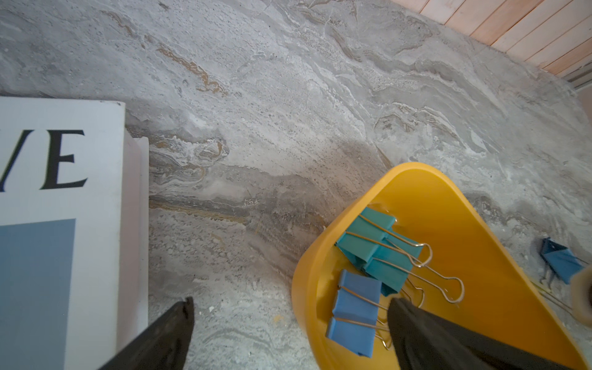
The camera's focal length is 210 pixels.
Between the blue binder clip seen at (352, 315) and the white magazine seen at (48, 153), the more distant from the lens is the blue binder clip.
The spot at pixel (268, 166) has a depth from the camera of 18.8 centimeters.
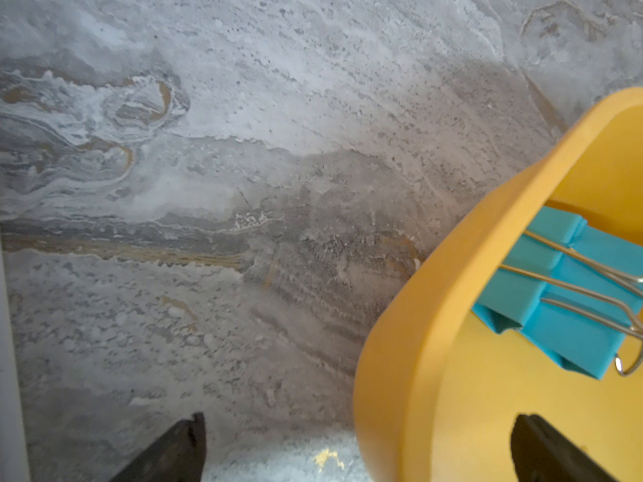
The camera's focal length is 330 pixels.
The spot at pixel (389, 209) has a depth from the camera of 13.7 centimeters.
